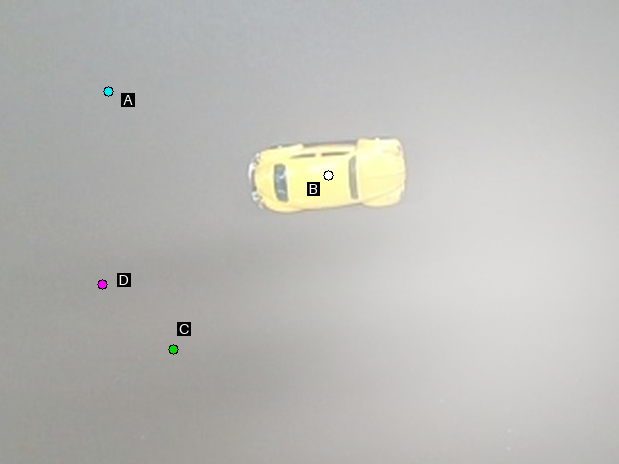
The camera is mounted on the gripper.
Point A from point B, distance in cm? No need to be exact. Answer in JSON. {"result_cm": 17}
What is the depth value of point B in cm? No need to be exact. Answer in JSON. {"result_cm": 51}
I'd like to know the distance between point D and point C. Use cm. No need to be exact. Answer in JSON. {"result_cm": 7}
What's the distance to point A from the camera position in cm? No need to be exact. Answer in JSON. {"result_cm": 53}
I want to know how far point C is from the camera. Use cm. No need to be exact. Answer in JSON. {"result_cm": 57}
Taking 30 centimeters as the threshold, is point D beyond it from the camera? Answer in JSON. {"result": true}
